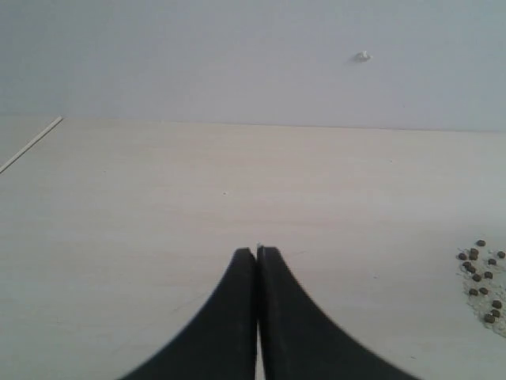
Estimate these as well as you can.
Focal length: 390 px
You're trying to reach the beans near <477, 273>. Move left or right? Right
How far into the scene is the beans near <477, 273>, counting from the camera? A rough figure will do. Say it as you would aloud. Sixteen inches
